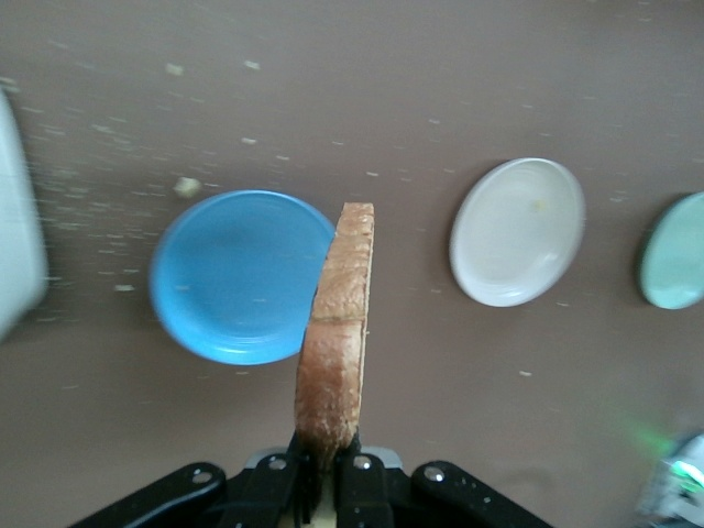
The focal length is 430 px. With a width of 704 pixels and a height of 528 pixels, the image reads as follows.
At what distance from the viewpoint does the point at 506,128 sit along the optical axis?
0.511m

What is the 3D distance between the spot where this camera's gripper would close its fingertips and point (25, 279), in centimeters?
32.8

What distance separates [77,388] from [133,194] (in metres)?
0.223

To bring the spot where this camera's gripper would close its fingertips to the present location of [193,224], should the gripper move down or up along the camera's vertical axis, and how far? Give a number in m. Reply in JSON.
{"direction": "up", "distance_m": 0.105}

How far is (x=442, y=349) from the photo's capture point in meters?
0.603

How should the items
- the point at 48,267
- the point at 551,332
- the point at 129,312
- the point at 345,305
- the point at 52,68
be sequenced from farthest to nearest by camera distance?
1. the point at 551,332
2. the point at 129,312
3. the point at 48,267
4. the point at 52,68
5. the point at 345,305

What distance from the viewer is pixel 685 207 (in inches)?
25.22

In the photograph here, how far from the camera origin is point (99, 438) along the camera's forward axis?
1.577ft

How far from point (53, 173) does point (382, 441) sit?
0.525 m

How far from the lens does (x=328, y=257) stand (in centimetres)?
15.2

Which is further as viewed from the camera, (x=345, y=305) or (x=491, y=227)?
(x=491, y=227)

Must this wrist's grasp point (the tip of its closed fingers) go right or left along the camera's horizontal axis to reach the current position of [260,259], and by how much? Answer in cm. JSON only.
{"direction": "left", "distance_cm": 9.4}

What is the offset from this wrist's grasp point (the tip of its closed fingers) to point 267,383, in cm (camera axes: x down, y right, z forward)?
(8.0, -9.9, 36.5)

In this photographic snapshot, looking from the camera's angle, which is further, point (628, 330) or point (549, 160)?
point (628, 330)

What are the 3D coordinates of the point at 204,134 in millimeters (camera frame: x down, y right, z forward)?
(-129, -145, 407)

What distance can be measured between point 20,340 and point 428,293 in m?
0.451

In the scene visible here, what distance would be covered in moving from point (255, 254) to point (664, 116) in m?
0.585

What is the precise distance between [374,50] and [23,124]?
325 millimetres

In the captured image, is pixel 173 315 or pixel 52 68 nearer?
pixel 52 68

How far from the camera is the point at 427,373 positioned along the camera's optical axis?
0.610 meters

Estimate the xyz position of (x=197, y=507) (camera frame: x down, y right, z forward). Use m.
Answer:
(0.058, -0.039, 0.103)

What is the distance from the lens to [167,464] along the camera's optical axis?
52.3cm

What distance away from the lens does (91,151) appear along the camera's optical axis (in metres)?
0.381

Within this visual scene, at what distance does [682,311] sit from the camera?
762 millimetres

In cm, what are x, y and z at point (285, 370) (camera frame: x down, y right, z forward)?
(12.6, -8.8, 53.2)

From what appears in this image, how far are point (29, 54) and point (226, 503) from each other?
40.7 centimetres

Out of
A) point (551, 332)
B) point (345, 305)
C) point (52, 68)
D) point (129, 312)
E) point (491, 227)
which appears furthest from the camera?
point (551, 332)
